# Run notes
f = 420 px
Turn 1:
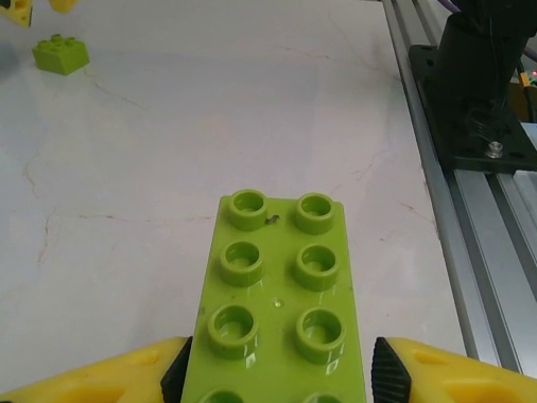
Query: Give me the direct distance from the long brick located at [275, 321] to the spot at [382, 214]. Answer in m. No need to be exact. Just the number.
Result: 0.19
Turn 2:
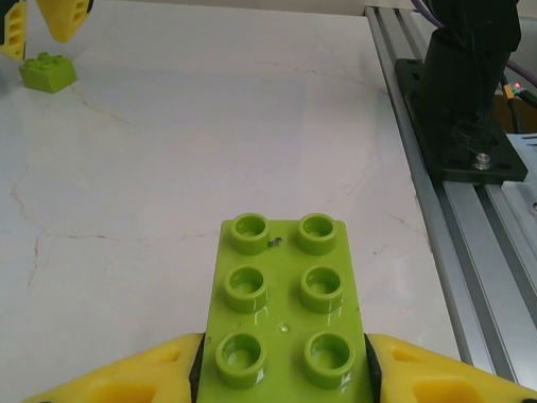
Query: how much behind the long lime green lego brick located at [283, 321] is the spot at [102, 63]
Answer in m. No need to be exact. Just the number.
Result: 0.34
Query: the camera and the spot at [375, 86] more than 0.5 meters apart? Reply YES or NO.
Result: NO
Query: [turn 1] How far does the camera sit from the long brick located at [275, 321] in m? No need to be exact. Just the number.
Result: 0.08
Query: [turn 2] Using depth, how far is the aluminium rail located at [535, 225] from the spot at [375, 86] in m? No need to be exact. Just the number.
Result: 0.20
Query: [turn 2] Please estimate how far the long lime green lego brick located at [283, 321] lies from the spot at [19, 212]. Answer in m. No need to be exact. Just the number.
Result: 0.23
